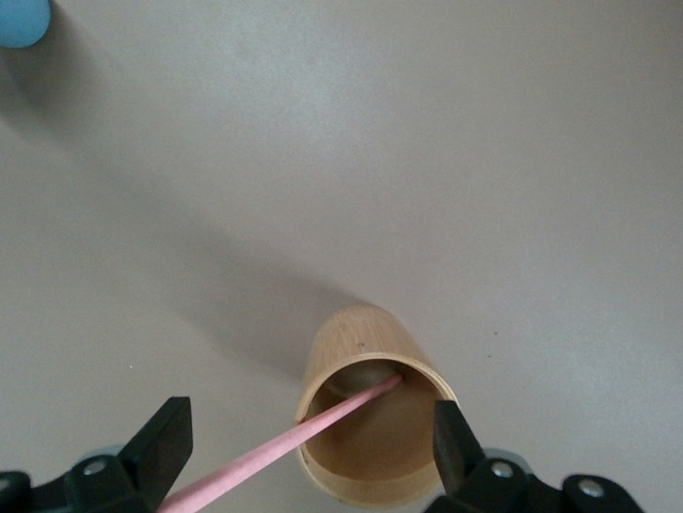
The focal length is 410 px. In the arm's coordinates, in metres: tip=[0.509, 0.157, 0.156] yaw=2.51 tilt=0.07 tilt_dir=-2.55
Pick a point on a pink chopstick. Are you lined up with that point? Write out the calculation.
Pink chopstick: pixel (205, 491)
Going straight down, the gripper lands at: (319, 378)
Offset right in the picture ~ -0.030 m
Offset up in the picture ~ -0.003 m
Picture right, in the arm's axes = (cos(yaw), sin(yaw)) = (cos(2.51), sin(2.51)) = (-0.807, 0.590)
Picture up, in the arm's axes = (-sin(yaw), cos(yaw)) = (-0.590, -0.807)
Move = offset right * picture right + offset up * picture up = -0.030 * (-0.807, 0.590) + (-0.003) * (-0.590, -0.807) = (0.026, -0.015) m
Goal = tip + move = (0.509, 0.157) + (0.026, -0.015) = (0.535, 0.142) m
Length of the move = sqrt(0.026**2 + (-0.015)**2) = 0.030 m
Lined up (within 0.02 m)? 0.030 >= 0.02, so no
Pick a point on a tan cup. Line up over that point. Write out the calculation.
Tan cup: pixel (370, 460)
Going straight down, the gripper lands at: (319, 378)
Offset right in the picture ~ 0.027 m
Offset up in the picture ~ -0.059 m
Picture right, in the arm's axes = (cos(yaw), sin(yaw)) = (cos(2.51), sin(2.51)) = (-0.807, 0.590)
Picture up, in the arm's axes = (-sin(yaw), cos(yaw)) = (-0.590, -0.807)
Move = offset right * picture right + offset up * picture up = 0.027 * (-0.807, 0.590) + (-0.059) * (-0.590, -0.807) = (0.013, 0.064) m
Goal = tip + move = (0.509, 0.157) + (0.013, 0.064) = (0.522, 0.221) m
Length of the move = sqrt(0.013**2 + 0.064**2) = 0.065 m
Lined up before the move (within 0.02 m)? 0.065 >= 0.02, so no
